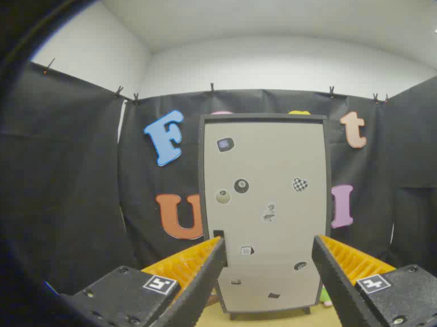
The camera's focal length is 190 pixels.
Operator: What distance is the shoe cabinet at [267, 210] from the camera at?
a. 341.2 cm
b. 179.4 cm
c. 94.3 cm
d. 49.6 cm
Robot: d. 49.6 cm
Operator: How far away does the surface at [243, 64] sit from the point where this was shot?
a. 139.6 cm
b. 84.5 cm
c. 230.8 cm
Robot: a. 139.6 cm
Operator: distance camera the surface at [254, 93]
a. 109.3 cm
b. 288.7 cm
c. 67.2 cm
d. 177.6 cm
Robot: a. 109.3 cm
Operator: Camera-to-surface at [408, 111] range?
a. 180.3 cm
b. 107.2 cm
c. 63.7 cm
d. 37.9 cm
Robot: c. 63.7 cm
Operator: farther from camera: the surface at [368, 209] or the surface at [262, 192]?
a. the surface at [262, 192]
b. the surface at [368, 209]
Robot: b. the surface at [368, 209]
